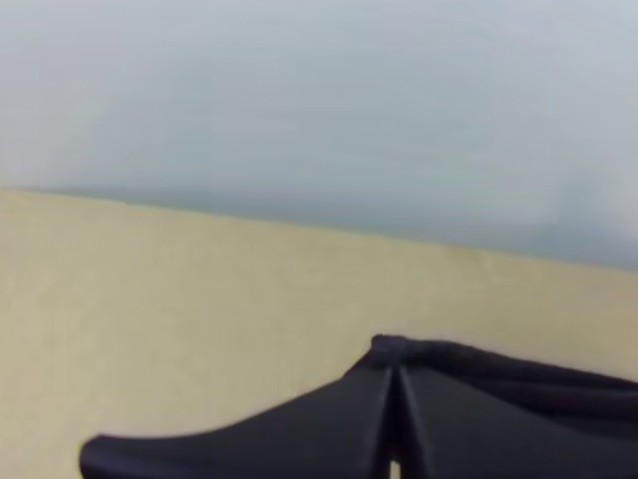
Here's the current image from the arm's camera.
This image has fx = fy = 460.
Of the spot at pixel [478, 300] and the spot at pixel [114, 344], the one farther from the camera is the spot at pixel [478, 300].
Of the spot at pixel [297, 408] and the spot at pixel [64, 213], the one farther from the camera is the spot at pixel [64, 213].
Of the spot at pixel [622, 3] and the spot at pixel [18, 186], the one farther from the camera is the spot at pixel [18, 186].
